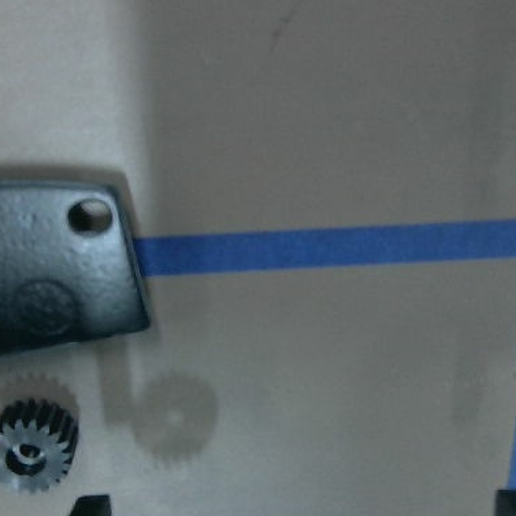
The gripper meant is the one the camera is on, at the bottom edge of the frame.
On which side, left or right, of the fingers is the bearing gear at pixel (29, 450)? left
